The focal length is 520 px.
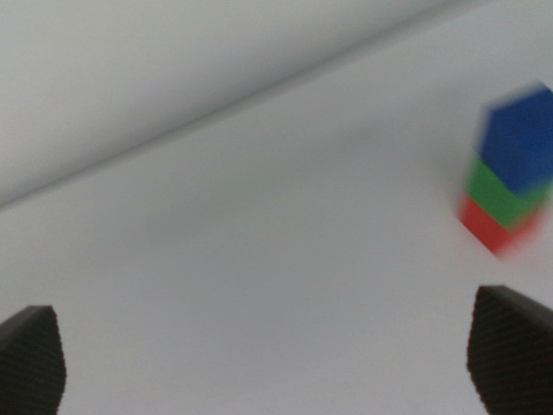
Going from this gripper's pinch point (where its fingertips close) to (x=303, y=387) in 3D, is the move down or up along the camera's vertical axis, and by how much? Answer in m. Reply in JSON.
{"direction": "down", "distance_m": 0.127}

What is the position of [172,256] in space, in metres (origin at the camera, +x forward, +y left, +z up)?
(0.541, 0.109, -0.051)

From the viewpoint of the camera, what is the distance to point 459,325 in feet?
1.564

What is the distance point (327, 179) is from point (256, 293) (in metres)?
0.152

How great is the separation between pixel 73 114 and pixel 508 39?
0.540 m

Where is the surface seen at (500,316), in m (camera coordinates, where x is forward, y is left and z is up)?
(0.108, -0.045, -0.022)

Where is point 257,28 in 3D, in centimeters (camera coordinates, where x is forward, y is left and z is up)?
(63.7, 2.3, 21.8)

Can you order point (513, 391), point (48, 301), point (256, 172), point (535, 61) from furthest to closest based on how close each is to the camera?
1. point (535, 61)
2. point (256, 172)
3. point (48, 301)
4. point (513, 391)

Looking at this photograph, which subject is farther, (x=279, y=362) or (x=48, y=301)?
(x=48, y=301)

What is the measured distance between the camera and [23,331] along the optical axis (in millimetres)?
100

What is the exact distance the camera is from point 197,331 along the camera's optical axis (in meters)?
0.495

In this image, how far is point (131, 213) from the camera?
0.577 m

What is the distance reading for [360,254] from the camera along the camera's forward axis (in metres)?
0.524

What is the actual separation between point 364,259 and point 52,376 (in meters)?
0.431

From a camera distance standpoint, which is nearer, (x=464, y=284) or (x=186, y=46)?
(x=464, y=284)

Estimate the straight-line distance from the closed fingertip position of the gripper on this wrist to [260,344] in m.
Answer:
0.377

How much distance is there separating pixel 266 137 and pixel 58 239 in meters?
0.264

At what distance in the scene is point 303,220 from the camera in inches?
21.66

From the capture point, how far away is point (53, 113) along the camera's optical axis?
59.6 centimetres

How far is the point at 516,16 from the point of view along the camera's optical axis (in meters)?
0.689

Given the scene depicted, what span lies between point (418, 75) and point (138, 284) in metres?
0.413

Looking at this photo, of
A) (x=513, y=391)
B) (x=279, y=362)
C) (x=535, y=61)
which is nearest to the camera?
(x=513, y=391)

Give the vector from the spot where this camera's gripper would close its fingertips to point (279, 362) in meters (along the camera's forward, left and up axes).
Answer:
(0.356, -0.006, -0.109)

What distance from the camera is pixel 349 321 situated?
490 millimetres

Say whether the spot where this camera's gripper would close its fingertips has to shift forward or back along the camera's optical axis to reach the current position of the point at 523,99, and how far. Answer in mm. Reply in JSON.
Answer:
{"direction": "forward", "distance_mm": 280}

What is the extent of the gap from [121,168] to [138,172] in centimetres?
2.4

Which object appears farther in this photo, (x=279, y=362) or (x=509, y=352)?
(x=279, y=362)
